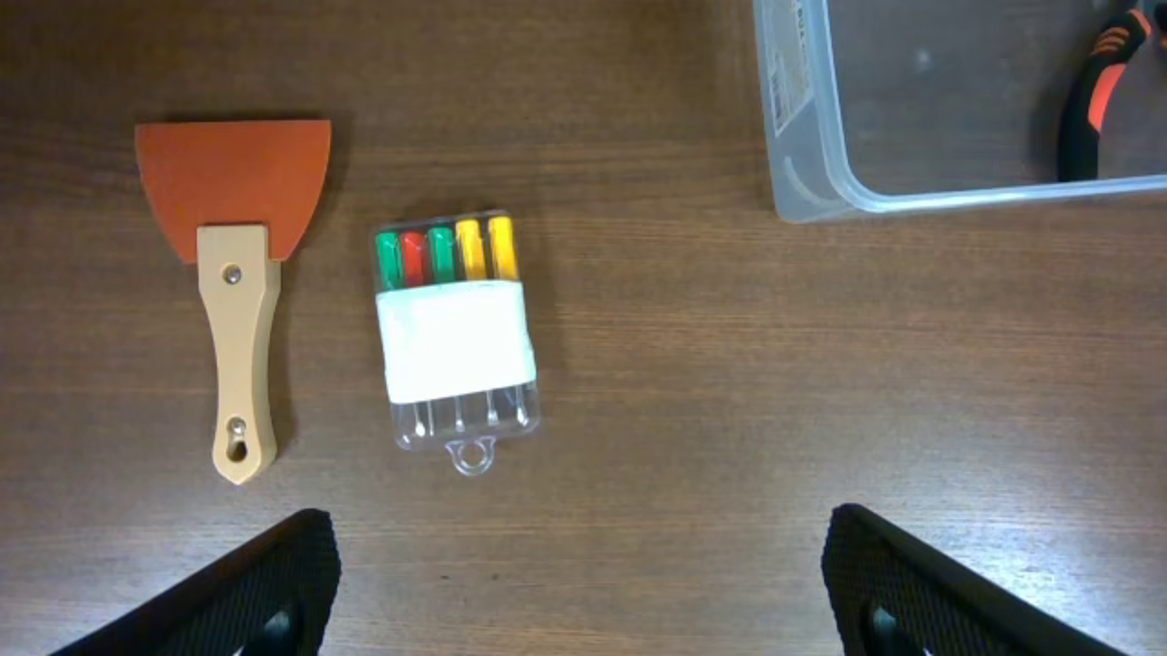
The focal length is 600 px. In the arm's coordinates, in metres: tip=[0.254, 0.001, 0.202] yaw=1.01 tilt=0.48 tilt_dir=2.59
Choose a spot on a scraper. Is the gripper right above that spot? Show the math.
Scraper: at (236, 276)
Going straight down, the gripper lands at: (583, 403)
Gap right in the picture: about -0.174 m
Gap up in the picture: about 0.063 m
Picture right, in the arm's axes = (cos(yaw), sin(yaw)) = (cos(1.01), sin(1.01)) = (0.532, 0.847)
Picture up, in the arm's axes = (-sin(yaw), cos(yaw)) = (-0.847, 0.532)
Move = gap right * picture right + gap up * picture up = -0.174 * (0.532, 0.847) + 0.063 * (-0.847, 0.532) = (-0.146, -0.114) m
Target = tip + move = (0.254, 0.001) + (-0.146, -0.114) = (0.108, -0.113) m
Distance to move = sqrt((-0.146)^2 + (-0.114)^2) = 0.185 m
Lined up (within 0.02 m)? 0.185 >= 0.02, so no
